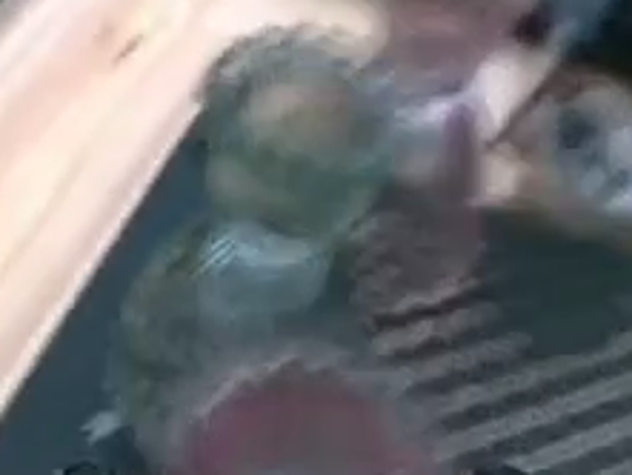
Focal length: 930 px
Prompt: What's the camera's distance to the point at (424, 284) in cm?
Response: 25.5 cm.

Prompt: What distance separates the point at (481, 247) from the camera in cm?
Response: 28.2 cm.

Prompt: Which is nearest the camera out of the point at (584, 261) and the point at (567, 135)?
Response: The point at (584, 261).

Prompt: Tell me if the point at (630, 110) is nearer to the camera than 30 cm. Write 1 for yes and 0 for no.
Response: 0

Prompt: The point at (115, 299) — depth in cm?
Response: 24.1 cm.

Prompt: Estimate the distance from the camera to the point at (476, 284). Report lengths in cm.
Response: 27.3 cm.

